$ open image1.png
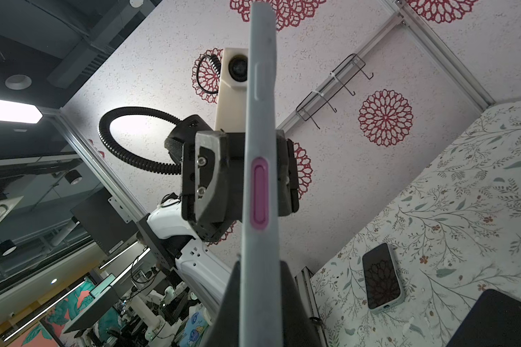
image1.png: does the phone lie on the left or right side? right
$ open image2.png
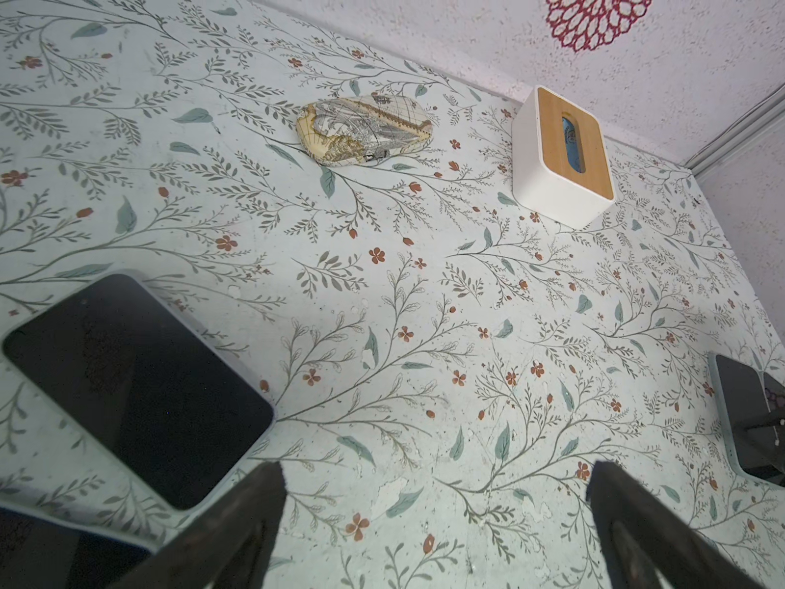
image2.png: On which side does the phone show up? left
